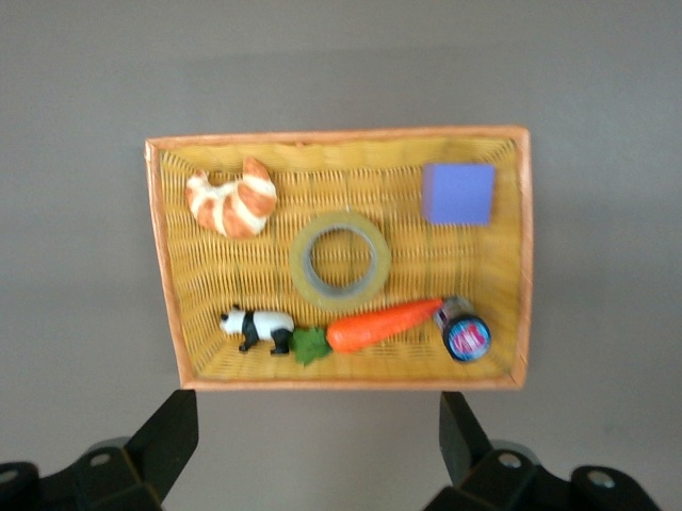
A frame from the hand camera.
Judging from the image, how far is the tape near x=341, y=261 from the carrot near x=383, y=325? 9.1 centimeters
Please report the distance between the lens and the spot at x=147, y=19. 45.8 centimeters
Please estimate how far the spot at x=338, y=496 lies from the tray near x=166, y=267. 39.1 centimeters
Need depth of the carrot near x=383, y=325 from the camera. 48.3 centimeters
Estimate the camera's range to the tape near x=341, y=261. 50.1 centimeters
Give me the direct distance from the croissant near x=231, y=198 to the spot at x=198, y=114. 11.7 centimeters
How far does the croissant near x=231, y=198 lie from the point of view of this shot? 44.7 centimeters
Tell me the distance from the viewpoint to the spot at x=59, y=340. 53.8 centimeters
